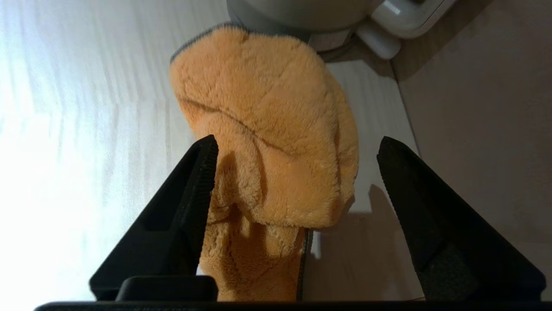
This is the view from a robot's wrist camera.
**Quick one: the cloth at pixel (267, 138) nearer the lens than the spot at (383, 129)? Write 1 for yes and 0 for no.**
1

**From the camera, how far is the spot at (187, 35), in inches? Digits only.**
10.7

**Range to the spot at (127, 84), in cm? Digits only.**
25.4

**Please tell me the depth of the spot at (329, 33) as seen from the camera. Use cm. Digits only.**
22.7

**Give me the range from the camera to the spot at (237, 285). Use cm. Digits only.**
14.8

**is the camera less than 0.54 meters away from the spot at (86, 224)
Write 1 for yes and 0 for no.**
1

